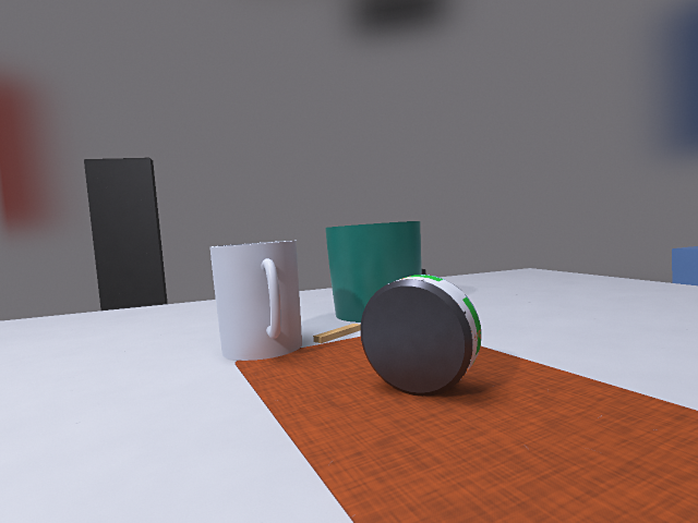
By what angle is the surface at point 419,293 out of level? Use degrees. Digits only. 89
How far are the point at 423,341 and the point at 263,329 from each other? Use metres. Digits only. 0.187
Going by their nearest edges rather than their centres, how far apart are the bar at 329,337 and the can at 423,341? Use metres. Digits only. 0.138
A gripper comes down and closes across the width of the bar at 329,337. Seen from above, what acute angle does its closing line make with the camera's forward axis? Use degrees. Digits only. 47
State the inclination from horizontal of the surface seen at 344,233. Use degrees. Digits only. 89
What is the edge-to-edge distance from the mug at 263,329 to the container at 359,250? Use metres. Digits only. 0.096
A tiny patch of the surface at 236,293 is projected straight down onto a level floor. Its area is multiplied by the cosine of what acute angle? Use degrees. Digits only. 89
